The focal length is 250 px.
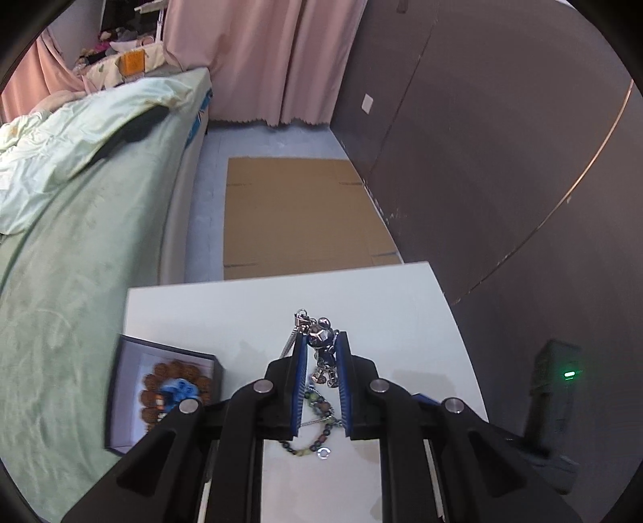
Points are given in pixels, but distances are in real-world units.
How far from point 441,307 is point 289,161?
1.157m

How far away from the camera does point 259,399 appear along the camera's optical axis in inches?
2.77

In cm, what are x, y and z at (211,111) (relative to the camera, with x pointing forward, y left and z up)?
(115.3, 66.9, 100.2)

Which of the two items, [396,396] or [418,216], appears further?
[418,216]

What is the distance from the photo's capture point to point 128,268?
0.933ft

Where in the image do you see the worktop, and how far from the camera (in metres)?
(402,306), 0.328 metres

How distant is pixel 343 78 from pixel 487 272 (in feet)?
4.729

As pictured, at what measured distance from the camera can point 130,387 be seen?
18.2 centimetres

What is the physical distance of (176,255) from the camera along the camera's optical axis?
1.850ft

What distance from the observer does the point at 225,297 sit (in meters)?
0.283

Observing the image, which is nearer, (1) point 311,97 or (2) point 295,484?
(2) point 295,484

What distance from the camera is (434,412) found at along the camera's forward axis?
2.57 inches

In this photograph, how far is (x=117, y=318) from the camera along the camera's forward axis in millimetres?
237

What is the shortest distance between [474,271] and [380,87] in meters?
0.952

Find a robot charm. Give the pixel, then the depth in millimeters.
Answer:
[324,348], 117 millimeters

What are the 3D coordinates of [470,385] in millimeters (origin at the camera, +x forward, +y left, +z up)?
(278, -211, -156)

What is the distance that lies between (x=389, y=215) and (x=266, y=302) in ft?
2.979

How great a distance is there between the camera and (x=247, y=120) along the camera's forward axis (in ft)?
4.322

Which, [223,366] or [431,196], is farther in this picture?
[431,196]
